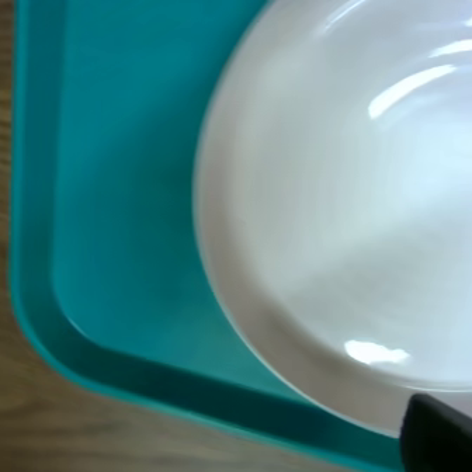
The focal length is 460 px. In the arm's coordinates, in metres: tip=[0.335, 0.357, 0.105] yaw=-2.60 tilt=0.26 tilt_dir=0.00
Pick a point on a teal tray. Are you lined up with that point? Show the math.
Teal tray: pixel (121, 58)
Going straight down, the gripper lands at: (243, 265)
Gap right in the image ≈ -0.054 m
Gap up in the image ≈ 0.083 m
Image right, in the arm's axes = (cos(yaw), sin(yaw)) = (cos(-2.60), sin(-2.60)) = (-0.857, -0.516)
Image up, in the arm's axes = (-sin(yaw), cos(yaw)) = (0.516, -0.857)
Move = gap right · image right + gap up · image up = -0.054 · (-0.857, -0.516) + 0.083 · (0.516, -0.857) = (0.089, -0.043) m
Target = tip + move = (0.335, 0.357) + (0.089, -0.043) = (0.424, 0.314) m
Length of the move = √(0.089² + (-0.043)²) = 0.099 m
Lined up (within 0.02 m)? 0.099 ≥ 0.02, so no
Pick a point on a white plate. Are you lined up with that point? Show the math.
White plate: pixel (417, 184)
Going straight down, the gripper lands at: (243, 265)
Gap right in the image ≈ 0.064 m
Gap up in the image ≈ 0.036 m
Image right, in the arm's axes = (cos(yaw), sin(yaw)) = (cos(-2.60), sin(-2.60)) = (-0.857, -0.516)
Image up, in the arm's axes = (-sin(yaw), cos(yaw)) = (0.516, -0.857)
Move = gap right · image right + gap up · image up = 0.064 · (-0.857, -0.516) + 0.036 · (0.516, -0.857) = (-0.036, -0.064) m
Target = tip + move = (0.335, 0.357) + (-0.036, -0.064) = (0.299, 0.293) m
Length of the move = √((-0.036)² + (-0.064)²) = 0.073 m
Lined up (within 0.02 m)? 0.073 ≥ 0.02, so no
